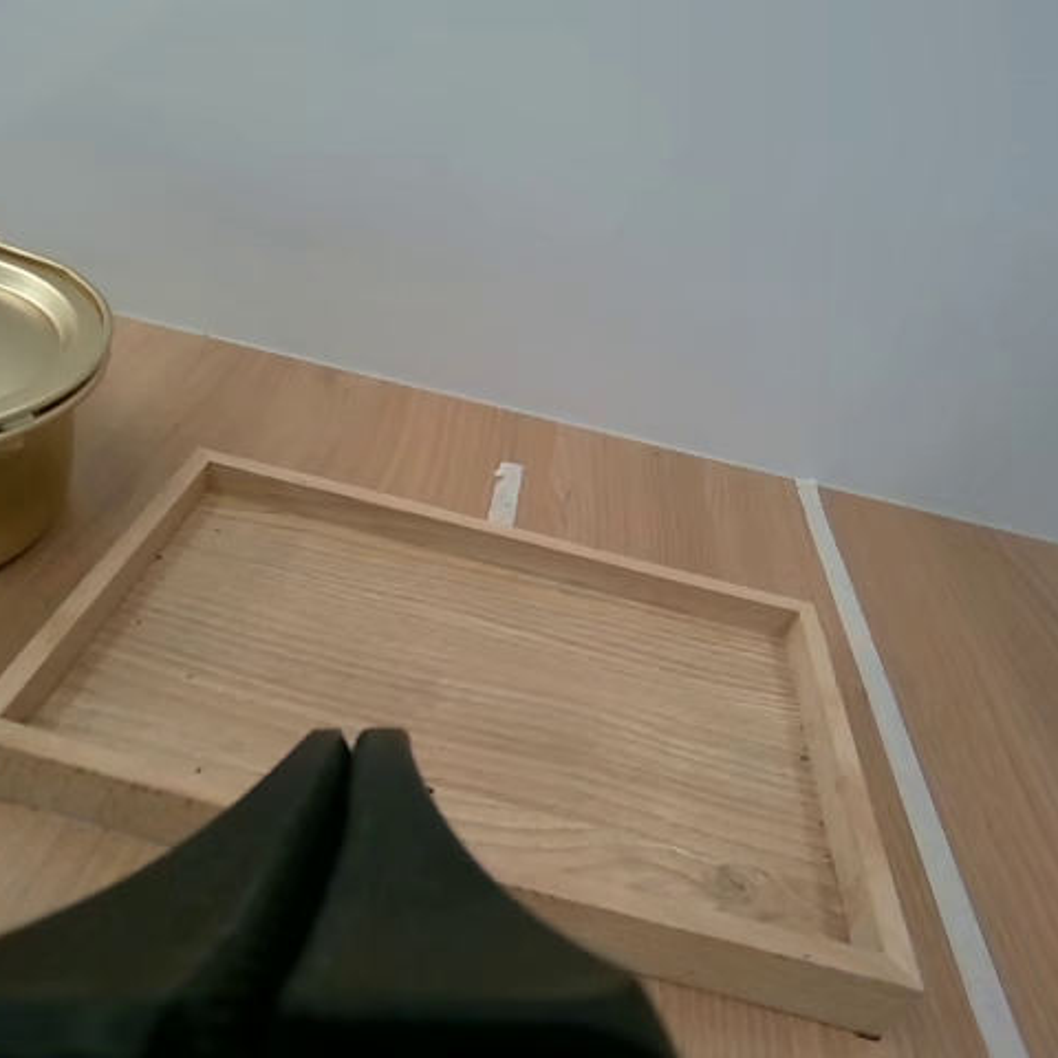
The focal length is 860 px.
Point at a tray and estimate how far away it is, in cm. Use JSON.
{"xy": [627, 726], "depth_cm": 29.3}
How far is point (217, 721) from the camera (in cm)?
26.2
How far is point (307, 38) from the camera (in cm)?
39.2
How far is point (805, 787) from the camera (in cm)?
28.5
